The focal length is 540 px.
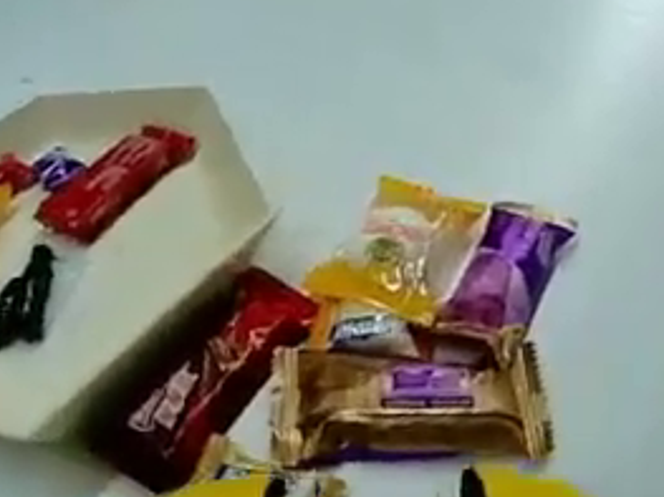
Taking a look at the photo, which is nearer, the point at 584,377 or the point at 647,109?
the point at 584,377

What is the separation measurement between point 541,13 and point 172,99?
1.120 ft

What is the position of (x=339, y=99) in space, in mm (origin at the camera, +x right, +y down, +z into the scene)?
(4, -87, 306)

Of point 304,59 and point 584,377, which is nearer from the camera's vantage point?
point 584,377

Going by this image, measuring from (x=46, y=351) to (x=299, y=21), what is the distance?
0.328 meters

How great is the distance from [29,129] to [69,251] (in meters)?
0.104

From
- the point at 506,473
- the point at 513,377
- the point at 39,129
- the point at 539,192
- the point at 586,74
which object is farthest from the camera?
the point at 586,74

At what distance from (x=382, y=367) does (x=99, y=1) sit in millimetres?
543

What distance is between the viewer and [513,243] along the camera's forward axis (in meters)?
0.194

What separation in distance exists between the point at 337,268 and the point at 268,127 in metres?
0.123

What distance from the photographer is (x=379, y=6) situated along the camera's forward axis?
1.396 feet

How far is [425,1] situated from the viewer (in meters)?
0.438

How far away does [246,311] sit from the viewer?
0.179m

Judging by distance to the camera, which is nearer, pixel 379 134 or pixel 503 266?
pixel 503 266

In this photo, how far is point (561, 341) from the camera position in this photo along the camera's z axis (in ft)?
0.588

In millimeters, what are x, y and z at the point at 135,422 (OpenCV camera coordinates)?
(-60, 53, 149)

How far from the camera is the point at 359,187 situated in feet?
0.806

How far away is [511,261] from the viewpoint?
18.7cm

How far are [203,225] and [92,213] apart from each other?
0.051 meters

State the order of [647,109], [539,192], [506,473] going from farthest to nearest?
[647,109] > [539,192] > [506,473]

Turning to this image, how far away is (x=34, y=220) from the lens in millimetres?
231

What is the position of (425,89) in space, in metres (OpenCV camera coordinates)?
(0.057, -0.098, 0.314)

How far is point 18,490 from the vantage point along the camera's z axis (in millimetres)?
143
